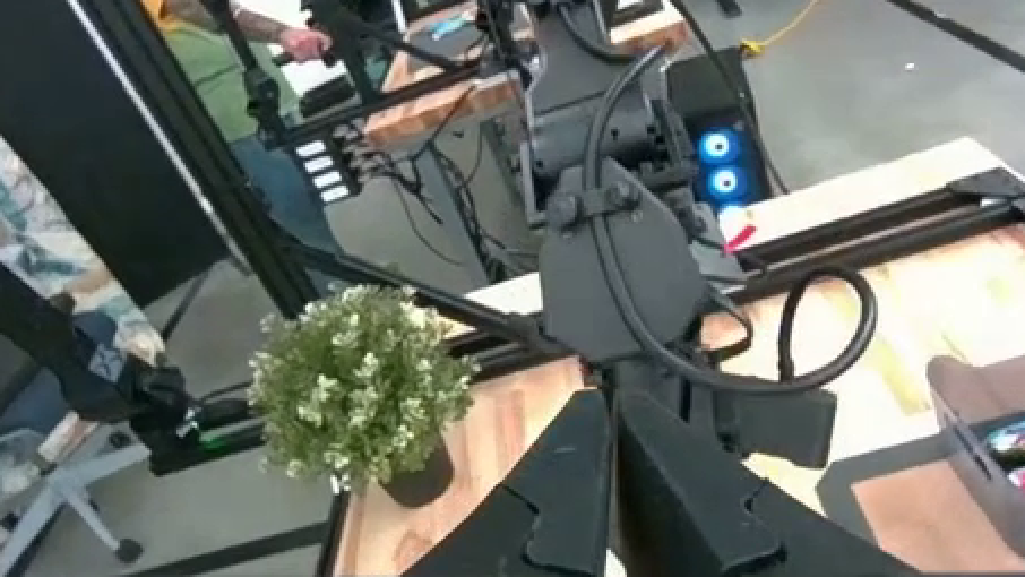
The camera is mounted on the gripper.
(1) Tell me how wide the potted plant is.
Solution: About 7.0 inches.
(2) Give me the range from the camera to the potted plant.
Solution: Approximately 22.5 inches.
